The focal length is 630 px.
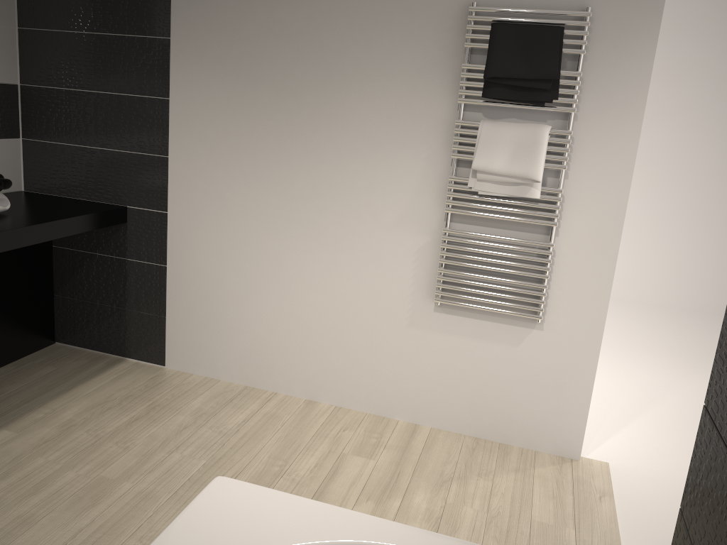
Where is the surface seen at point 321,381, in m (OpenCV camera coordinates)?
(-0.21, 0.64, 3.11)

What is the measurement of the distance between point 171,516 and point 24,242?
1.29 meters

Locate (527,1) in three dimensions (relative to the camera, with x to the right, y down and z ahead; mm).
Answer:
(652, -997, 2507)

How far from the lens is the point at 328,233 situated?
2947mm

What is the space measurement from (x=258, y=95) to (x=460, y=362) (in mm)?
1547

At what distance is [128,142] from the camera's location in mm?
3155

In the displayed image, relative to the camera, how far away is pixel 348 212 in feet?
9.51

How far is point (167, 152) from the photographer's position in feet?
10.2

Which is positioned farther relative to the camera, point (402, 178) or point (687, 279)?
point (687, 279)

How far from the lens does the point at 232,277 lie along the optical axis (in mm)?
3143

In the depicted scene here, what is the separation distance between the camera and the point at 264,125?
2.93 m

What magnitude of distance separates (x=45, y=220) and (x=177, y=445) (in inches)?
44.8

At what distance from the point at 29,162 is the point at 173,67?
103 centimetres

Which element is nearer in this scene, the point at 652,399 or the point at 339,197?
the point at 339,197

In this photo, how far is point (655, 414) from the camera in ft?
11.0

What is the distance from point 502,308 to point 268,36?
161cm

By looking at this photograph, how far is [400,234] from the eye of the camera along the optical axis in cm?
285

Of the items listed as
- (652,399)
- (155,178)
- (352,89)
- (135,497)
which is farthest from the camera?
(652,399)

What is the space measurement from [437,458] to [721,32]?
4.19 metres

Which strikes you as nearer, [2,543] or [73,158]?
[2,543]

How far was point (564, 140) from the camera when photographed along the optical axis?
2.53m

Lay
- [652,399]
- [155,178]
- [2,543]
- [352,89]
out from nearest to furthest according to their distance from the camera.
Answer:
[2,543] < [352,89] < [155,178] < [652,399]

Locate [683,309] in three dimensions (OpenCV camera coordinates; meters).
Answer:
(2.73, 0.49, 5.36)
